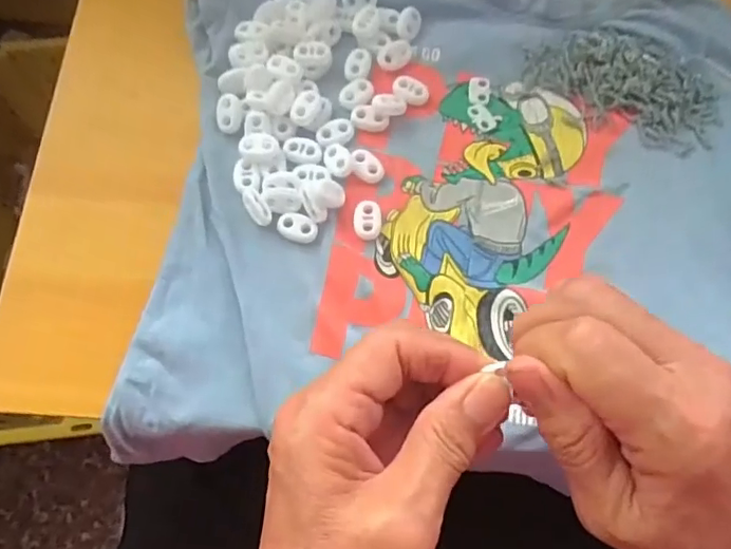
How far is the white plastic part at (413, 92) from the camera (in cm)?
35.1
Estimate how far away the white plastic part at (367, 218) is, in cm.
32.6
